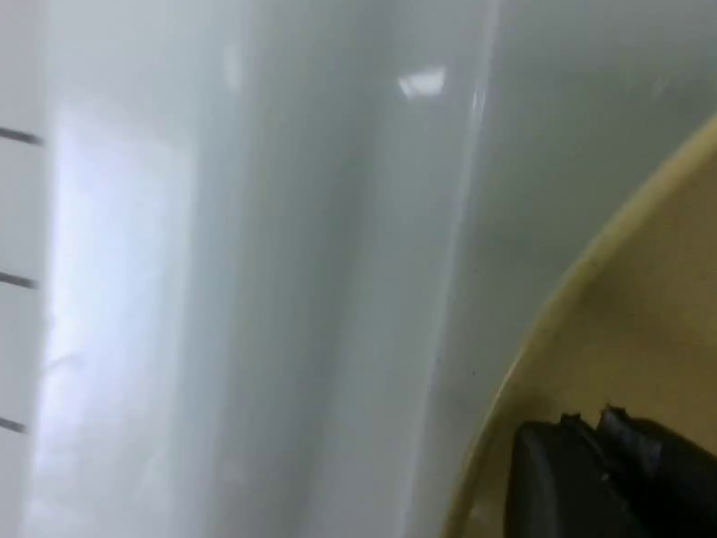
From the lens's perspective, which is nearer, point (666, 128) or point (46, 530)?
point (666, 128)

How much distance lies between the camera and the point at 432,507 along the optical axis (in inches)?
8.41

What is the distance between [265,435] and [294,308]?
0.116 ft

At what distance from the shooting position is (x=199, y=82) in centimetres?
21.4

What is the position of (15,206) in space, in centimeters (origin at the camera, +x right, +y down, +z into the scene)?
(-9.6, -1.8, 22.5)

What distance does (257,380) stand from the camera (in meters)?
0.22

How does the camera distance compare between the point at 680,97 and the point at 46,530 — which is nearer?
the point at 680,97

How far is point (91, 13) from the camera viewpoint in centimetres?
21.7

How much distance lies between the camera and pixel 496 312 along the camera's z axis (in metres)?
0.21

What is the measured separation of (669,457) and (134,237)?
15.4 cm

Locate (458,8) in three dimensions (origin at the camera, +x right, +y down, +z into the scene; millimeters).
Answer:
(24, -62, 203)

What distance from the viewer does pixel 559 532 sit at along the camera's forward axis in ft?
0.30

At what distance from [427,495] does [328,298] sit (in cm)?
5.6

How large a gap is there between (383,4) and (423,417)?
10.4 centimetres

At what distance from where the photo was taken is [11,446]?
0.23m

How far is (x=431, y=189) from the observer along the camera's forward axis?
0.21 meters

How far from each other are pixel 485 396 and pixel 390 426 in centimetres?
2.5

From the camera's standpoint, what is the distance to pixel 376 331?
0.21 meters

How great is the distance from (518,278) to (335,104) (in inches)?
2.46

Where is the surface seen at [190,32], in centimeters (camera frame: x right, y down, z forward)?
(-4.4, -6.2, 21.3)
